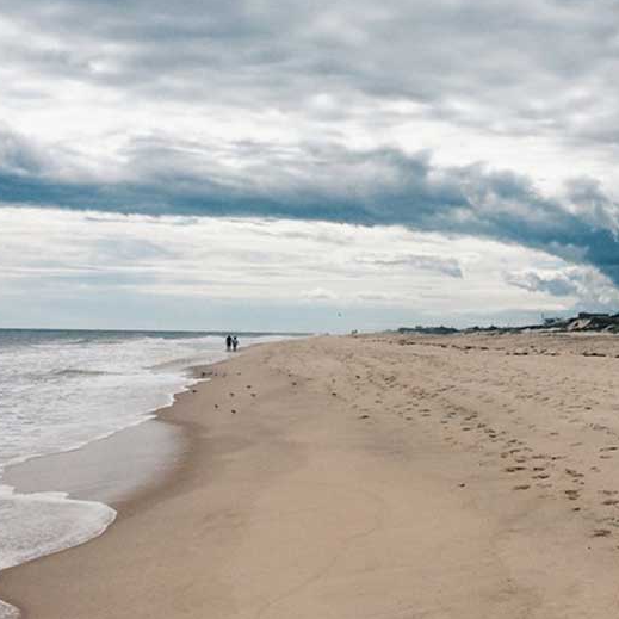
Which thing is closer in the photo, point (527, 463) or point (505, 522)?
point (505, 522)

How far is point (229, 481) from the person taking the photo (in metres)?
11.9

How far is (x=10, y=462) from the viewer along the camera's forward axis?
550 inches

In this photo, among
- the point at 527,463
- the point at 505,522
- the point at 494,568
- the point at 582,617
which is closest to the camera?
the point at 582,617

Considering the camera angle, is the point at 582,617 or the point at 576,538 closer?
the point at 582,617

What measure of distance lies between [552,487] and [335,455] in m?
4.59

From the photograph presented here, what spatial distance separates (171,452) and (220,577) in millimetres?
8127

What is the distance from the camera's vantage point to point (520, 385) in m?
20.7

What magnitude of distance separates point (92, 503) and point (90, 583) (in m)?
3.58

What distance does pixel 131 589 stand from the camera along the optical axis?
6967 mm

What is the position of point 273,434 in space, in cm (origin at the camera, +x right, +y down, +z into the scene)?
(-71, 253, 1659)

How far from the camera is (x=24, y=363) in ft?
163

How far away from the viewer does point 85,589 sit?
23.1 feet

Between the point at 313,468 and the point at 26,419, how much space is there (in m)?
10.6

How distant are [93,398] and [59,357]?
35.7m

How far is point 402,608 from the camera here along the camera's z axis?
5.77 metres

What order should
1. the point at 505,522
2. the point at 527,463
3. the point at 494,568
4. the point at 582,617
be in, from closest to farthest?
1. the point at 582,617
2. the point at 494,568
3. the point at 505,522
4. the point at 527,463

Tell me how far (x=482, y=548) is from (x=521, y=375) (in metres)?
17.9

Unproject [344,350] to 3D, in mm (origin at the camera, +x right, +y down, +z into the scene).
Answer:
(2492, 2897, 57868)

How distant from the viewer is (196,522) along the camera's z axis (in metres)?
9.30

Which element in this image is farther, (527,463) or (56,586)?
(527,463)

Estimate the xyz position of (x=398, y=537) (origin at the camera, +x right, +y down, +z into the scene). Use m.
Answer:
(0.85, 2.16, 7.77)

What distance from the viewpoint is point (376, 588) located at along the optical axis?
628cm
